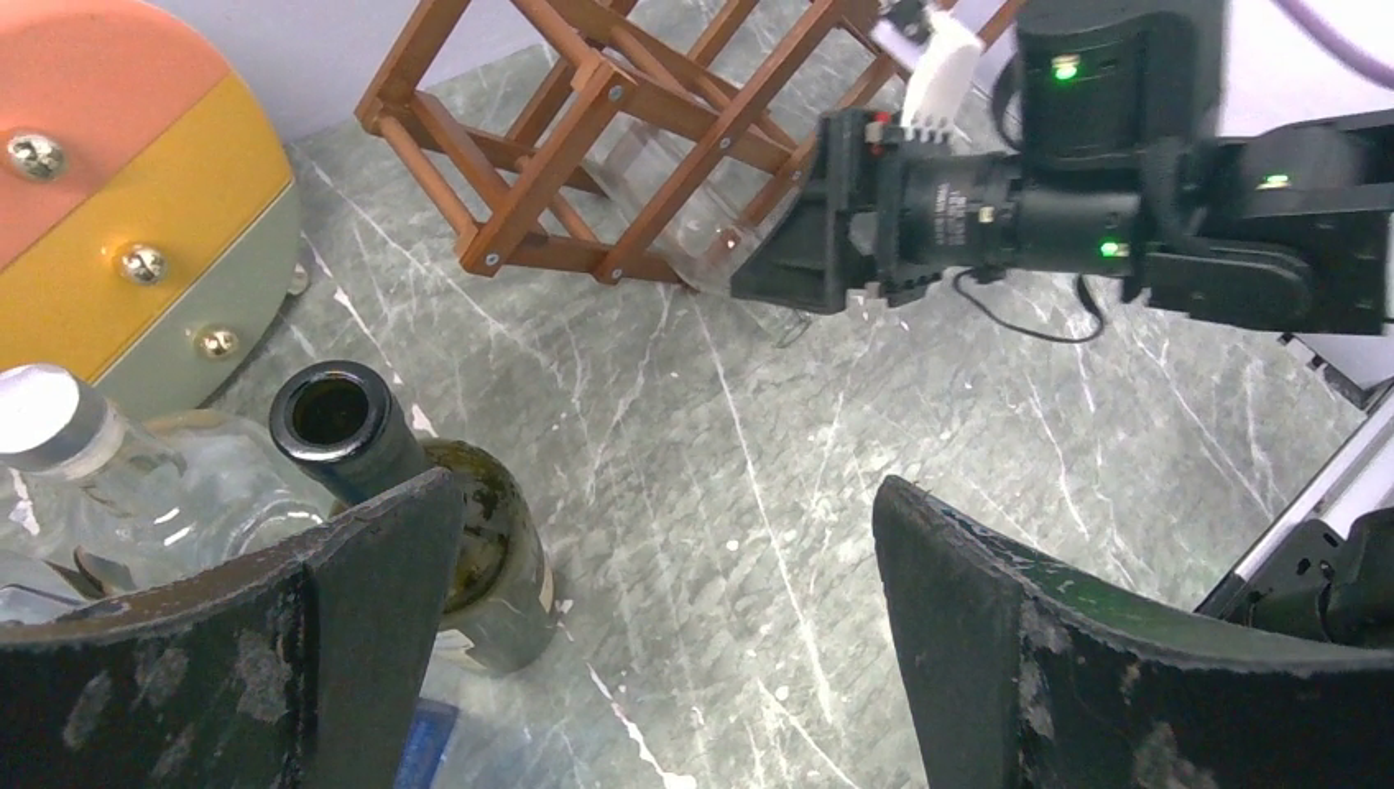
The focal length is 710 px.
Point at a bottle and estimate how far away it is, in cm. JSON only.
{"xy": [341, 431], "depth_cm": 18.2}
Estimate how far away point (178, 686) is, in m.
0.067
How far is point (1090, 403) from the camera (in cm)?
54.3
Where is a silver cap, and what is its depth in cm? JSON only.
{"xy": [55, 419], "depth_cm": 22.7}
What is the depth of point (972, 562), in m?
0.096
